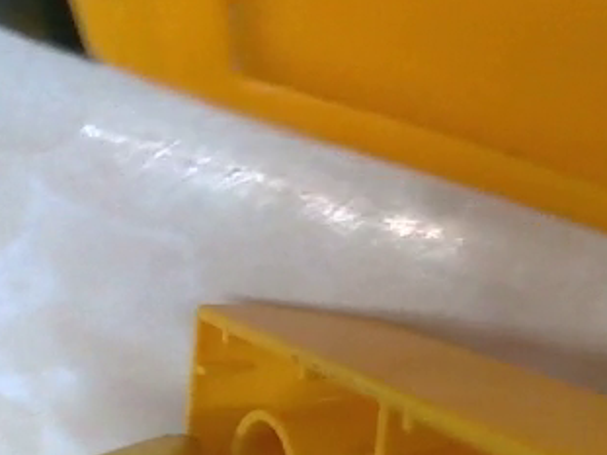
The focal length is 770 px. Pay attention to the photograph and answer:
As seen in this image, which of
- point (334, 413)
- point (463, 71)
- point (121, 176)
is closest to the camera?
point (463, 71)

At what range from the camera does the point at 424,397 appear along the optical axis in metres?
0.074

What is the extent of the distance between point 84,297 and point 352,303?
38 millimetres

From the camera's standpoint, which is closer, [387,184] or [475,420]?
[475,420]

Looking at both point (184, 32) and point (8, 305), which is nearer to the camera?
point (184, 32)

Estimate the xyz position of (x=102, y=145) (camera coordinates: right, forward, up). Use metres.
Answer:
(-0.028, 0.110, 0.012)

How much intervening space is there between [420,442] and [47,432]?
6.1 cm

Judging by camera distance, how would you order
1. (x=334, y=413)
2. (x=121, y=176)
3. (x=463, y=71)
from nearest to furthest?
(x=463, y=71)
(x=334, y=413)
(x=121, y=176)

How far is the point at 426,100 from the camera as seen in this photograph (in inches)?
2.32

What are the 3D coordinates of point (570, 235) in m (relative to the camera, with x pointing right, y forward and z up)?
(0.033, 0.093, -0.001)

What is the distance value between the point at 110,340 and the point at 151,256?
1.3cm

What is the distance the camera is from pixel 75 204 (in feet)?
0.366

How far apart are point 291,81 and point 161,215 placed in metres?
0.050

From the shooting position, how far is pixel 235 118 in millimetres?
104

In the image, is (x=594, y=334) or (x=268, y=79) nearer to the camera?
(x=268, y=79)

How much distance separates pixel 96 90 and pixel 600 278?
72mm

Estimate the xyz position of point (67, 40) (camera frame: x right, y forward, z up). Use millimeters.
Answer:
(-22, 74, 18)

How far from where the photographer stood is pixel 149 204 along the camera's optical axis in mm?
108

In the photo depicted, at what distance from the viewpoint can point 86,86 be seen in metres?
0.110

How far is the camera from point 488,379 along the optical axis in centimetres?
8.1

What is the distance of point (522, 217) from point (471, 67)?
0.043 meters

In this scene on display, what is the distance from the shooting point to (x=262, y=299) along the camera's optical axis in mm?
105

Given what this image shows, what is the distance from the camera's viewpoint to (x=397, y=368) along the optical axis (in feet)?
0.268
